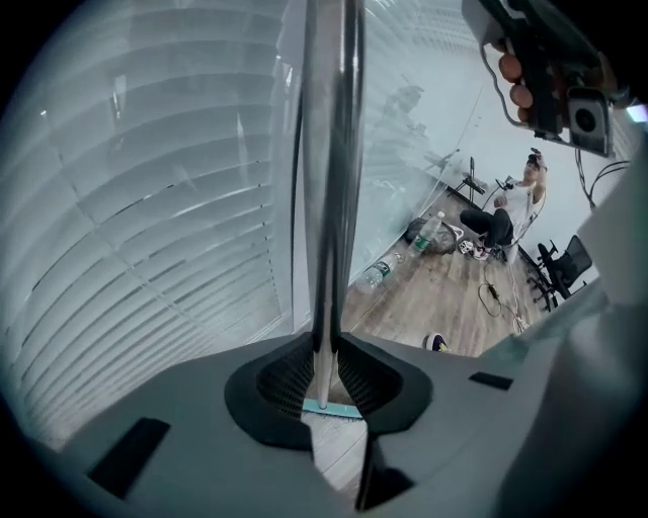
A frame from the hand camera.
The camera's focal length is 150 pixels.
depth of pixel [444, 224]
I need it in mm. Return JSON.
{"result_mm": 898}
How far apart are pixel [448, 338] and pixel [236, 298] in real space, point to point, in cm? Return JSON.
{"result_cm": 93.4}
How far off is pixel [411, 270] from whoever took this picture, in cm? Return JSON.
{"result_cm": 86.7}
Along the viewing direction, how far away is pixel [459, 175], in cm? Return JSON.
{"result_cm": 202.2}
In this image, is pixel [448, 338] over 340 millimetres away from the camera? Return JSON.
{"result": true}
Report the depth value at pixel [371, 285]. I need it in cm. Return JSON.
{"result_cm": 68.1}
